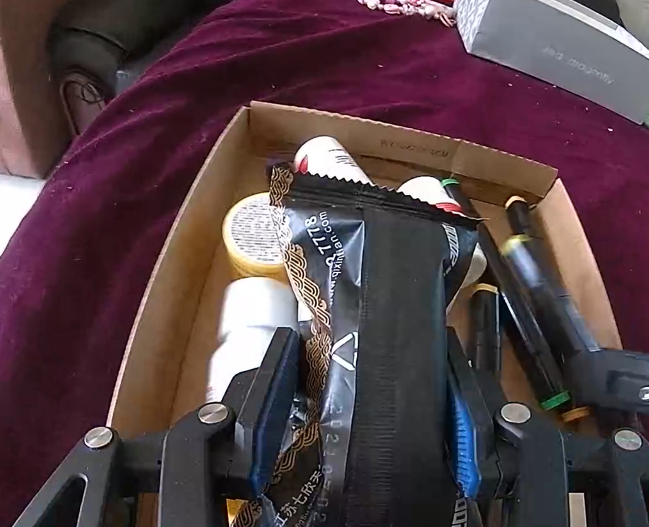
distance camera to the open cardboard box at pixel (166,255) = 0.139 m
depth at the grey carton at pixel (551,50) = 0.340 m
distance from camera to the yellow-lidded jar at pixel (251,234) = 0.150 m
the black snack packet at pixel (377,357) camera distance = 0.086 m
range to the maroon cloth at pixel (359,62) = 0.314 m
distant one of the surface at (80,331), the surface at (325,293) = The surface at (80,331)
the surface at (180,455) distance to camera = 0.066 m
